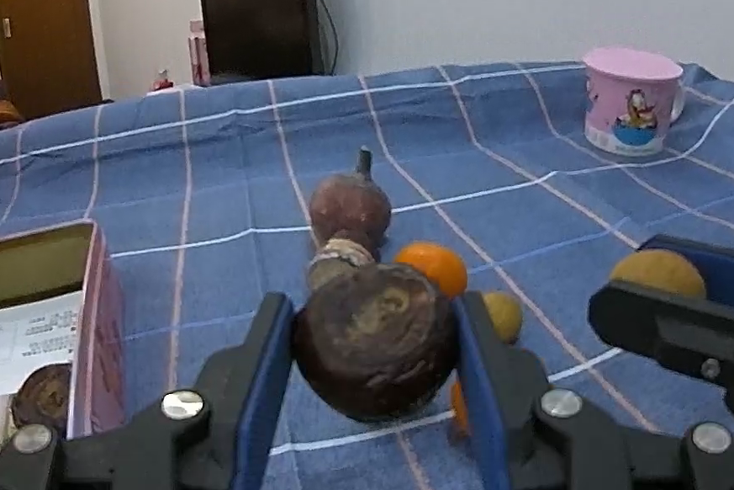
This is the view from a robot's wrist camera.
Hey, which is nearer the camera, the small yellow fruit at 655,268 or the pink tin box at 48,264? the small yellow fruit
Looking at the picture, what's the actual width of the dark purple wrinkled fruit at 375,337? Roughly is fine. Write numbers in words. four centimetres
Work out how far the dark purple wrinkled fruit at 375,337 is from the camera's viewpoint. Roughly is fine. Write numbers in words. ten centimetres
